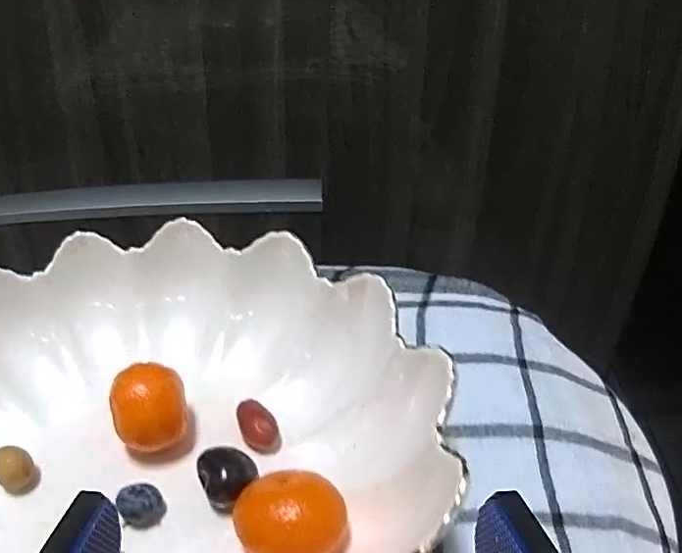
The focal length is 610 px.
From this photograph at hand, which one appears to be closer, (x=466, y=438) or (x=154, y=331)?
(x=466, y=438)

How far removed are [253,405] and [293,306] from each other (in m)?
0.059

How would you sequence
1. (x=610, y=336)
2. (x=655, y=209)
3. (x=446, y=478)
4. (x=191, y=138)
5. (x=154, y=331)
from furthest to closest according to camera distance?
1. (x=610, y=336)
2. (x=655, y=209)
3. (x=191, y=138)
4. (x=154, y=331)
5. (x=446, y=478)

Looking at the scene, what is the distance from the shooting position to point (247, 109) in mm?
594

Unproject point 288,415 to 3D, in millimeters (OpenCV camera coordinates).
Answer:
(-27, 72, 307)

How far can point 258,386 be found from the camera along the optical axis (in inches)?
12.66

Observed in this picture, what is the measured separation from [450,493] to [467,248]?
530 mm

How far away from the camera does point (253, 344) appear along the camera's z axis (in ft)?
1.083

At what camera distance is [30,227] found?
644 millimetres

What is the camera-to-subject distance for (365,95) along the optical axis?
594 millimetres

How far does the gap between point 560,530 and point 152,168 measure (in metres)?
0.533

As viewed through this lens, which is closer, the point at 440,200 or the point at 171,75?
the point at 171,75

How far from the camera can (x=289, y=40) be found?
55.6 cm

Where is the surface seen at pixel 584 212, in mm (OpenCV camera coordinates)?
(292, -81, 684)

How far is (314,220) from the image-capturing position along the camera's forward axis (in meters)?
0.673

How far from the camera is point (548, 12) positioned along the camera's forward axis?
54.5 centimetres

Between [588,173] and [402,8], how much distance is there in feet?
0.934
